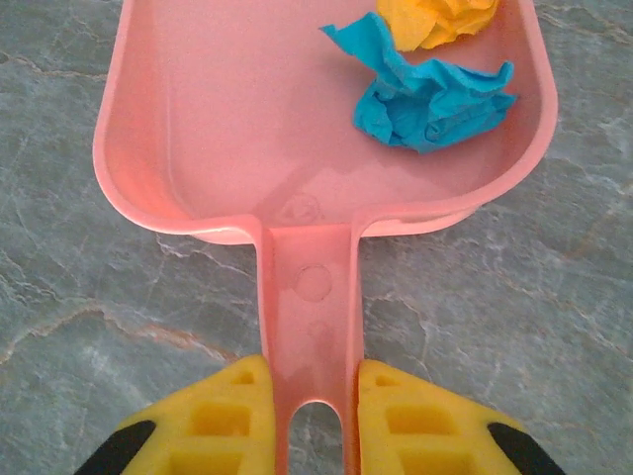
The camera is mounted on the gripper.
- What depth does the camera see point (591, 443) at, in mm? Roughly is fine. Format: JSON
- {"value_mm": 122}
- How far from the camera would you say point (81, 38) is, in mm? Roughly is fine. Format: JSON
- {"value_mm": 161}
- What is the depth value of point (240, 276), in mm? Roughly is fine. Format: JSON
- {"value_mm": 138}
- what is distance of point (149, 241) to the camera
Answer in mm. Roughly is fine. Format: JSON
- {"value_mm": 142}
- Distance of point (529, 355) from the lens, in mm? Roughly is fine. Format: JSON
- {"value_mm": 128}
- distance from camera to point (512, 396), in mm? Roughly is fine. Format: JSON
- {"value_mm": 126}
- Find the distance between point (73, 281) and the camera. Answer in mm. Roughly is fine. Format: JSON
- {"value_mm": 141}
